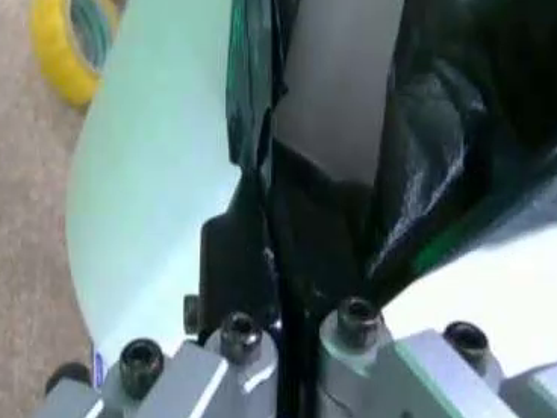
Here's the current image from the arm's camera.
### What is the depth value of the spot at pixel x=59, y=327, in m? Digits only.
0.486

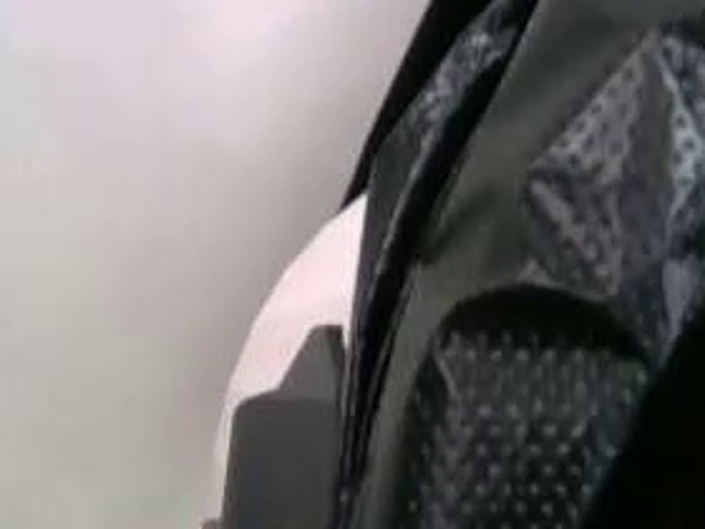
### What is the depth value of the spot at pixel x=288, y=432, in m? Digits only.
0.118

